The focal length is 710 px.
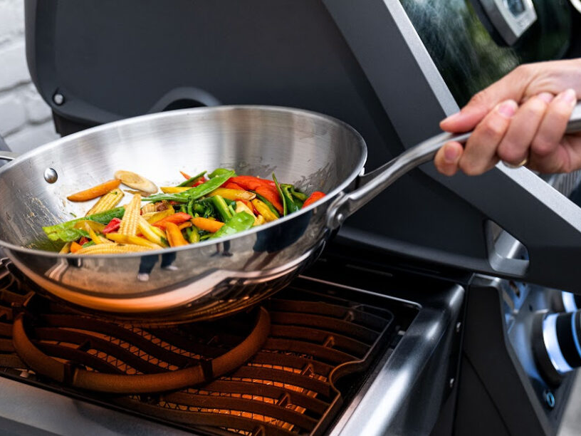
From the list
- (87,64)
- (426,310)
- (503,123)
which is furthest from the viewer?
(87,64)

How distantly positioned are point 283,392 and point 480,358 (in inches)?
12.0

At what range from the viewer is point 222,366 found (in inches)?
27.6

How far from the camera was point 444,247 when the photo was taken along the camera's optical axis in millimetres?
822

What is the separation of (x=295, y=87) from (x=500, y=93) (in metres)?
0.24

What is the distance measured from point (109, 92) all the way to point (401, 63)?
0.46 m

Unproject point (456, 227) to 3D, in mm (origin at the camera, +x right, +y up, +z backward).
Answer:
(191, -11, -802)

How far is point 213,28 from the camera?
34.1 inches

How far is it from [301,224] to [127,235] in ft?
0.63

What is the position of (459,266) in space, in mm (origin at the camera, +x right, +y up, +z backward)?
(198, -56, -816)

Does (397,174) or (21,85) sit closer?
(397,174)

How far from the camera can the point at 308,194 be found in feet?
2.81

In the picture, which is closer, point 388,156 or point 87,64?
point 388,156

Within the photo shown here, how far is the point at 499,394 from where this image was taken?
87 centimetres

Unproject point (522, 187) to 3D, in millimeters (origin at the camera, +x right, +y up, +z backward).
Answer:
(243, 33, -726)

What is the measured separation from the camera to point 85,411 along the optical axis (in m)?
0.67

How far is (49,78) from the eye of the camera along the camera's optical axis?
1052 mm

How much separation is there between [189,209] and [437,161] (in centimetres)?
28

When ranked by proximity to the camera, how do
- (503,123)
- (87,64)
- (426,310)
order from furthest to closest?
(87,64) → (426,310) → (503,123)

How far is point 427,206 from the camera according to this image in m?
0.81

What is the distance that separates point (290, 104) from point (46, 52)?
15.8 inches

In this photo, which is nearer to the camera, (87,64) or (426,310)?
(426,310)

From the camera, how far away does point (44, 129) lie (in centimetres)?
156
